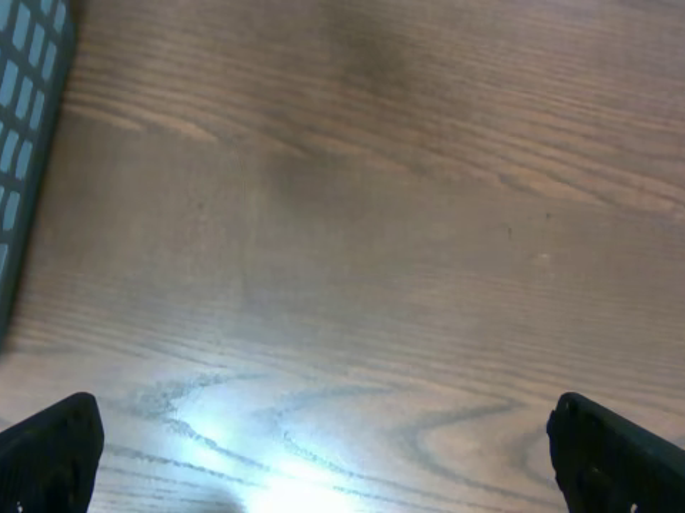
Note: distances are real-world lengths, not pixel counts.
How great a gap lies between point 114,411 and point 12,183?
186 millimetres

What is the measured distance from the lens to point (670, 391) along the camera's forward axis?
416 millimetres

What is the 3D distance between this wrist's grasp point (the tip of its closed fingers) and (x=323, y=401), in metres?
0.295

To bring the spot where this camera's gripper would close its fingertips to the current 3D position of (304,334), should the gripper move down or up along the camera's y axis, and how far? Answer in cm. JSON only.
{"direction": "down", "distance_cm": 3.0}

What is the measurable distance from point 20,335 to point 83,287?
60 millimetres

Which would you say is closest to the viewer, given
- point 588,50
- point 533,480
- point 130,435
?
point 130,435

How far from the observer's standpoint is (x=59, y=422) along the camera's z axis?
7.9 cm

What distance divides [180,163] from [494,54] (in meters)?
0.291

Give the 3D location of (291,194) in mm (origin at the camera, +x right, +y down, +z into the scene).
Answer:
(-43, -52, 385)

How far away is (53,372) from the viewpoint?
35.2 cm

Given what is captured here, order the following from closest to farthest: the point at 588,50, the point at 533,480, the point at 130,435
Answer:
the point at 130,435, the point at 533,480, the point at 588,50

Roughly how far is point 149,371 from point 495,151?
1.131 ft

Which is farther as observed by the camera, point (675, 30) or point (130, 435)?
point (675, 30)

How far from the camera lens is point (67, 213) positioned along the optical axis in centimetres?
36.1

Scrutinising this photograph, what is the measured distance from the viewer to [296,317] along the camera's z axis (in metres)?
0.379

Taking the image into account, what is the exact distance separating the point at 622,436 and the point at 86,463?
9.6cm

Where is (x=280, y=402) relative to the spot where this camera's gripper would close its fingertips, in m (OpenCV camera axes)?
(-0.045, 0.085, 0.278)

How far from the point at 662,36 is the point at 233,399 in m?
0.507

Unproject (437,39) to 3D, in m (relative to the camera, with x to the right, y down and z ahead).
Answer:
(0.083, -0.192, 0.412)

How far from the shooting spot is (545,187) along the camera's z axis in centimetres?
41.4

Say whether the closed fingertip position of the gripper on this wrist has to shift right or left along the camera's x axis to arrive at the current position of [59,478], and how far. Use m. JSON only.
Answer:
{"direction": "left", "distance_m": 0.046}

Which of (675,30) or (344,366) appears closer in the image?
(344,366)

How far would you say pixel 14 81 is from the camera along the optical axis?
0.898 ft

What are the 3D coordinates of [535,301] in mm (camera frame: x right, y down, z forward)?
(166, 39, 406)

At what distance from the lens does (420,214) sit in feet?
1.307

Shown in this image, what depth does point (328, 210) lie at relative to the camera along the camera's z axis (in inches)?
15.30

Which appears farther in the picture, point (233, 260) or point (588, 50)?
point (588, 50)
